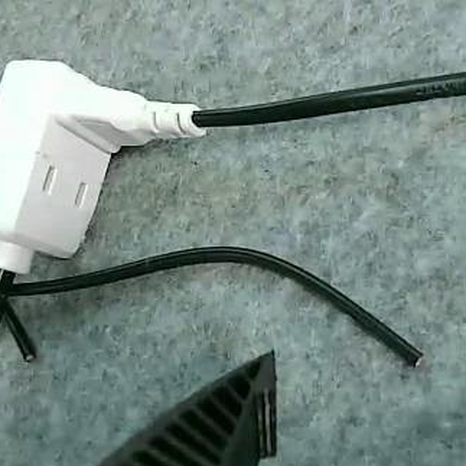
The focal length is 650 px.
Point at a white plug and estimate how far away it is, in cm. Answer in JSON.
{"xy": [56, 126], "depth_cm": 16.9}
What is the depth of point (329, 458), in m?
0.151
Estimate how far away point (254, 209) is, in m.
0.172
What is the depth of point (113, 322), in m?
0.179
